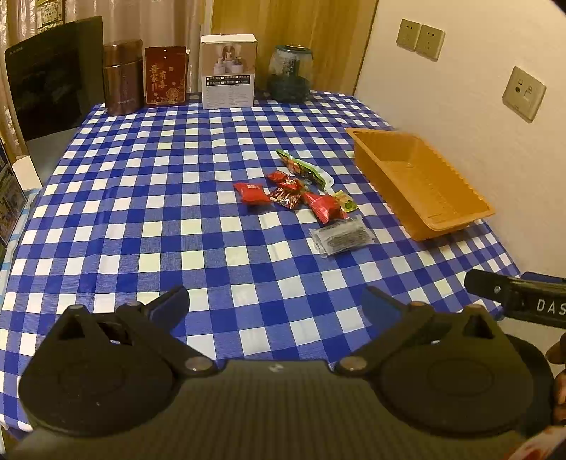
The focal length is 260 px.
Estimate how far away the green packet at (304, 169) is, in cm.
45.5
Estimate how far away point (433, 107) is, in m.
0.53
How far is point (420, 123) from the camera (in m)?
0.58
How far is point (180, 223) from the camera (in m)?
0.34
